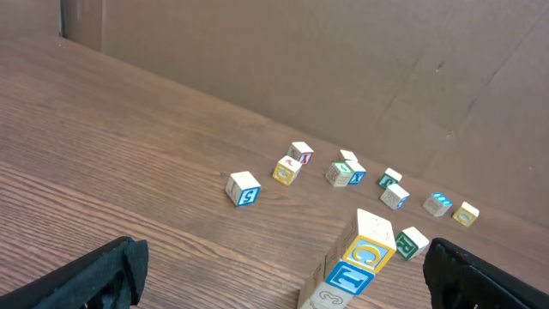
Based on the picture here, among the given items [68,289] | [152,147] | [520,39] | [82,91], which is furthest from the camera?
[520,39]

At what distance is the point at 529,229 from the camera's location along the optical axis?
2.026 feet

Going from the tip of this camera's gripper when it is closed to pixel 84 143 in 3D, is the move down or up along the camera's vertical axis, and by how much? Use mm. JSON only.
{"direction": "up", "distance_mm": 48}

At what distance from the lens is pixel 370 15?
51.6 centimetres

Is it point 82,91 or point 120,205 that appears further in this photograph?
point 82,91

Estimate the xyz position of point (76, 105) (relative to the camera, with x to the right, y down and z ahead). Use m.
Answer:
(-0.297, -0.075, 0.412)

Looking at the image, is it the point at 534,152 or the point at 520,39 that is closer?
the point at 520,39

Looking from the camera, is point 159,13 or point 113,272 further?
point 159,13

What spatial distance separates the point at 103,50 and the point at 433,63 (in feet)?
2.374

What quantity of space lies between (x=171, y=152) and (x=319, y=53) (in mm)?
352

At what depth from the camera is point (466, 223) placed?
0.518m

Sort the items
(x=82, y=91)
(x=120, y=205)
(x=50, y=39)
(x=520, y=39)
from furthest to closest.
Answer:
(x=50, y=39) > (x=520, y=39) > (x=82, y=91) > (x=120, y=205)

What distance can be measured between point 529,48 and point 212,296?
652mm

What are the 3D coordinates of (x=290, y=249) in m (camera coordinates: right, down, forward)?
(0.017, 0.110, 0.325)

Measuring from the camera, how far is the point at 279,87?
0.612 meters

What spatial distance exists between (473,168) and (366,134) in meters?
0.251

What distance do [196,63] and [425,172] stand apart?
0.576 meters

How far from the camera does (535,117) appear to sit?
54.7 cm

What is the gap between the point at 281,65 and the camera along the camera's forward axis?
59.0cm

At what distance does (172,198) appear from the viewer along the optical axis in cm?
32.6

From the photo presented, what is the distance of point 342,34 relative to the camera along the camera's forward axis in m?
0.539

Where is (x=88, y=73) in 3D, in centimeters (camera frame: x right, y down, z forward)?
(-34.4, -15.1, 50.8)

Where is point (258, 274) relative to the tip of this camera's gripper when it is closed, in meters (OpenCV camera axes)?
(-0.016, 0.087, 0.187)

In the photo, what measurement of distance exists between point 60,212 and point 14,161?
9.1 centimetres

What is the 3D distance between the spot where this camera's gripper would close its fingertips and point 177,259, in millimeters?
203

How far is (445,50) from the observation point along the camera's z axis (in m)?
0.518

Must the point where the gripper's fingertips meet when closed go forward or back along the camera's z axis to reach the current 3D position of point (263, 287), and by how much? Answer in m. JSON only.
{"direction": "forward", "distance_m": 0.176}
